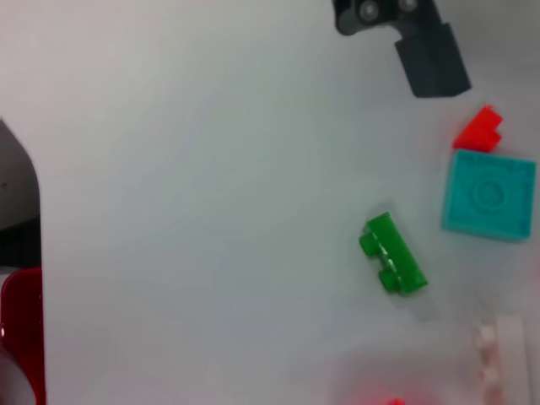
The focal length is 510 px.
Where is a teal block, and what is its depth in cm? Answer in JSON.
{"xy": [490, 190], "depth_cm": 20.5}
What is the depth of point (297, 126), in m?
0.22
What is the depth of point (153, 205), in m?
0.22
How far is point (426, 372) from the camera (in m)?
0.20
